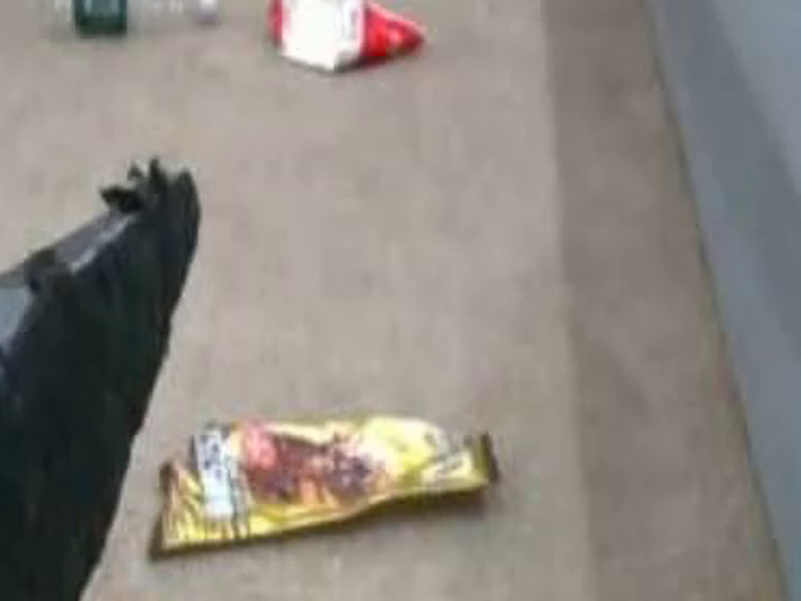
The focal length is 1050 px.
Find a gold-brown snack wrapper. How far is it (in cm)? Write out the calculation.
Position in the image: (250, 477)
Endpoints: (163, 495), (487, 437)
Apparent size = sqrt((487 - 163)^2 + (495 - 437)^2) = 329 px
Physical size ≈ 19.8 cm
Depth = focal length * physical size / apparent size = 1050 * 19.8 / 329 = 63.2 cm
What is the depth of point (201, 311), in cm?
77.4
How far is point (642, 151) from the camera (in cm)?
100.3
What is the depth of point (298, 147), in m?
0.959
